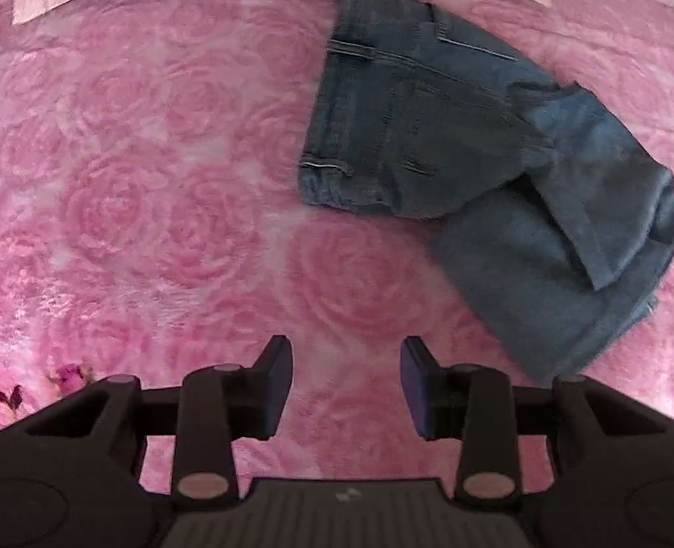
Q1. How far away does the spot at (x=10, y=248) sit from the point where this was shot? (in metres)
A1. 0.422 m

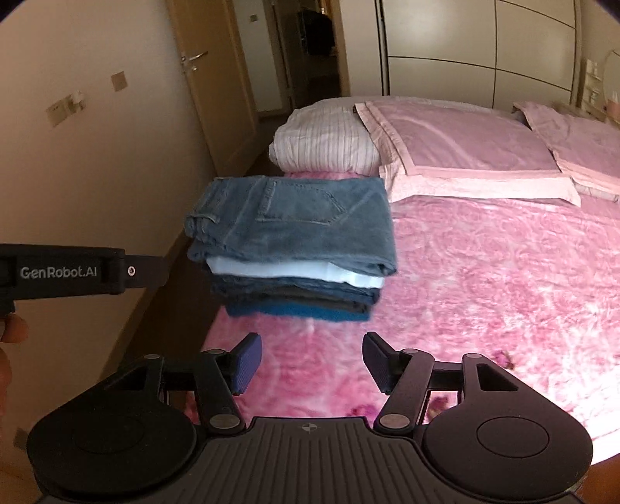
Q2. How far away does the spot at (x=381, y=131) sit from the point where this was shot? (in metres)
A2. 0.789 m

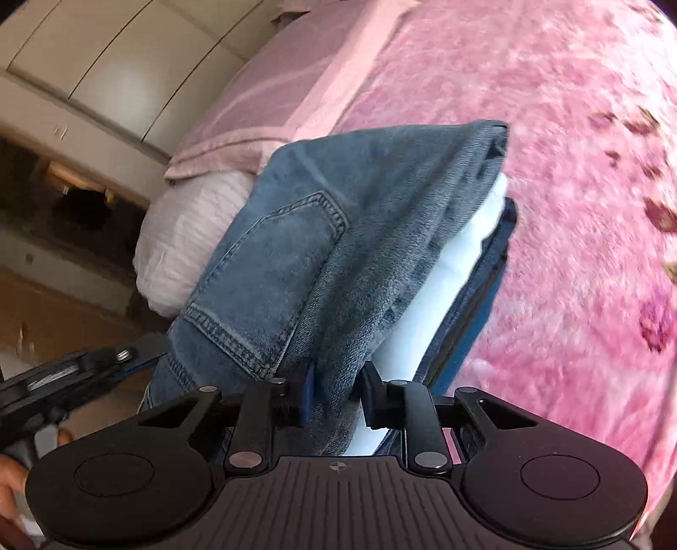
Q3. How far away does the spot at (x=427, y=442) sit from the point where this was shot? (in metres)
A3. 0.064 m

